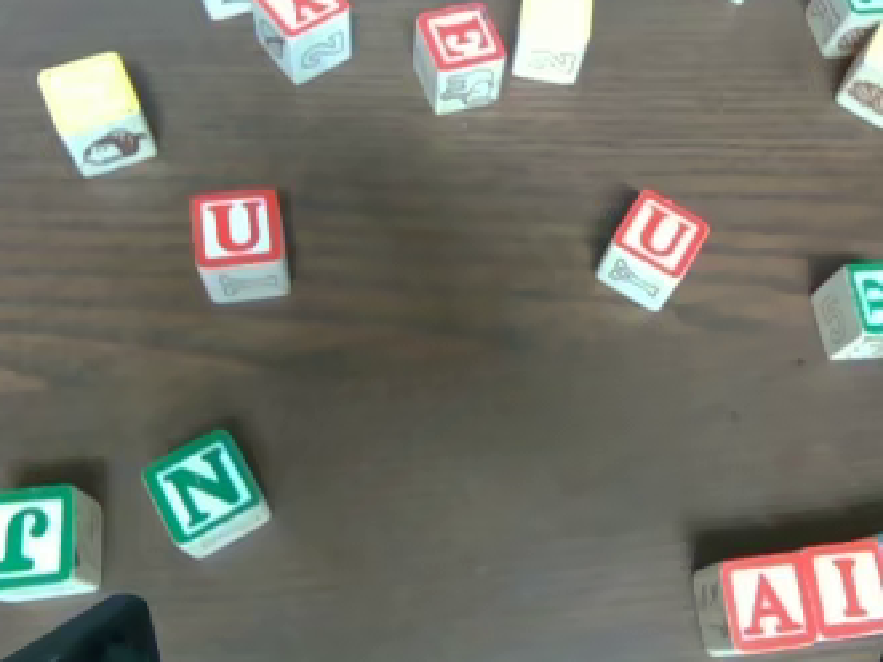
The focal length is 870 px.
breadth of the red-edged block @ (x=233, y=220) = 3.1 centimetres
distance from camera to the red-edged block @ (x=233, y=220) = 31.2 centimetres
